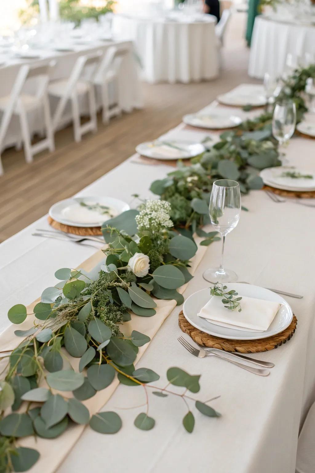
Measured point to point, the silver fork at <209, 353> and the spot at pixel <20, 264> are 0.6 m apart.
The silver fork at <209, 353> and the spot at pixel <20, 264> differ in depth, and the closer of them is the silver fork at <209, 353>.
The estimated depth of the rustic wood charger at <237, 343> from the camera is 1.6 m.
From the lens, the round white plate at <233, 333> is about 1.6 m away.
